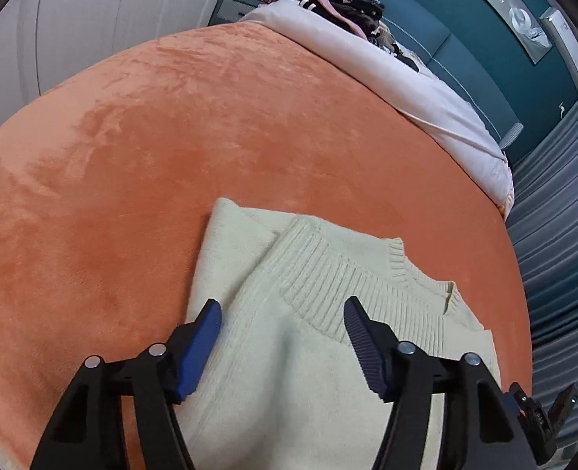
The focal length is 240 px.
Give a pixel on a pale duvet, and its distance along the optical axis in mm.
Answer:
(400, 81), 660 mm

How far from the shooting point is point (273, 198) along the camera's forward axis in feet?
0.765

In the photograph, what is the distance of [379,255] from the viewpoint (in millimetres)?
248

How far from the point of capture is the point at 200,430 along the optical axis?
3.79 inches

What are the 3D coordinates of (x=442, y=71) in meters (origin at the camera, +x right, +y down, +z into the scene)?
(1.070, -1.133, 1.133)

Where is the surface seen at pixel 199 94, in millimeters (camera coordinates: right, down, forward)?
(-113, -181, 257)

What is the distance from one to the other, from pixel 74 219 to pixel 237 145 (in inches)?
6.96

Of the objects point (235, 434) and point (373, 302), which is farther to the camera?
point (373, 302)

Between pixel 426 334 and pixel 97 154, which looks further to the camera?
pixel 426 334

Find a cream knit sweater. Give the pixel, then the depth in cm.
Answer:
[321,336], 16.7 cm

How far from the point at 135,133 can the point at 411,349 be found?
0.866 feet

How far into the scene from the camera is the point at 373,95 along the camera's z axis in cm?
68.4

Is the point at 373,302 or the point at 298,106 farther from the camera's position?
the point at 298,106

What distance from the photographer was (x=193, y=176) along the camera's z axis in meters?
0.198

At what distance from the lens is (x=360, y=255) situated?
233mm

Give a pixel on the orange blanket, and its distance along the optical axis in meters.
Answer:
(164, 159), 0.190 meters

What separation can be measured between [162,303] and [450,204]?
2.081 feet

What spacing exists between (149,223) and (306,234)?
0.419 feet

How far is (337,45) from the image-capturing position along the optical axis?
1.982ft

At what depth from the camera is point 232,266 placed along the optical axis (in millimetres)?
163
